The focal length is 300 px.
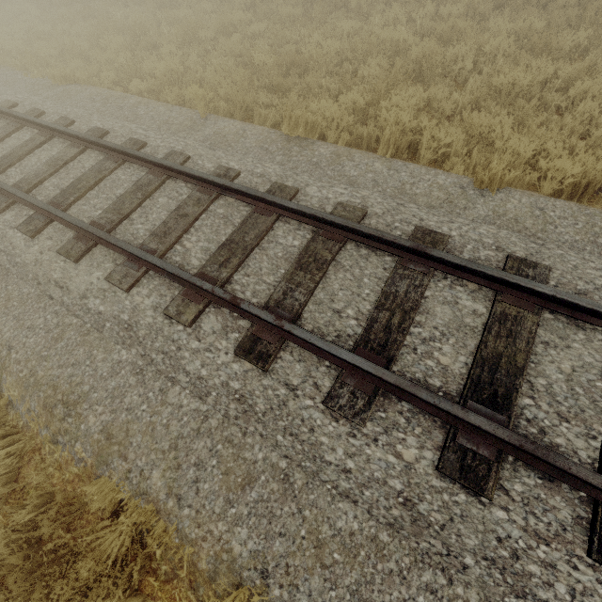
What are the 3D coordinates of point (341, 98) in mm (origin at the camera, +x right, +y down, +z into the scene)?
(781, -3867, 5742)

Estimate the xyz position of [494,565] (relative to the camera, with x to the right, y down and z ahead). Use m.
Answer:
(1.44, 1.97, 2.24)

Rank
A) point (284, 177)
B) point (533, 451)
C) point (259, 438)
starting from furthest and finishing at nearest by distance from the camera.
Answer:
point (284, 177), point (259, 438), point (533, 451)

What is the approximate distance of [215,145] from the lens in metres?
5.53

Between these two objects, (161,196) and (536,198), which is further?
(161,196)

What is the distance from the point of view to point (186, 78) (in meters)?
7.51

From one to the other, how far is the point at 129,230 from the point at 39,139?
3.74 m

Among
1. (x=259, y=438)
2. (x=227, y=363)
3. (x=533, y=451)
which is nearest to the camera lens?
(x=533, y=451)

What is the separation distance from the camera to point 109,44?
873 cm

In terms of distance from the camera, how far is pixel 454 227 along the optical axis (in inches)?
150

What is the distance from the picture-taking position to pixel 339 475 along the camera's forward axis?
266 cm

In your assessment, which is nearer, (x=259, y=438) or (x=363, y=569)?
(x=363, y=569)

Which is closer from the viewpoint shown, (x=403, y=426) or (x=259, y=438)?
(x=403, y=426)

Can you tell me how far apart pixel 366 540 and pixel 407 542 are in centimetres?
33

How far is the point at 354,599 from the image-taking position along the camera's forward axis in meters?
2.30

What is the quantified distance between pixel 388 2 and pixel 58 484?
13.2 m

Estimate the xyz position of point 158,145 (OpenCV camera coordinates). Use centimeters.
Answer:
(-259, -283, 547)

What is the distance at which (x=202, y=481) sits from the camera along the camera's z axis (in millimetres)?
2818

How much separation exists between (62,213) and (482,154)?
6632mm

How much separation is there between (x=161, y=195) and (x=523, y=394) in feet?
17.4

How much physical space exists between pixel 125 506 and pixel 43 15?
17548 millimetres

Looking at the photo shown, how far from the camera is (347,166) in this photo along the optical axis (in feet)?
15.9

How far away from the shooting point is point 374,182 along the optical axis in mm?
4574
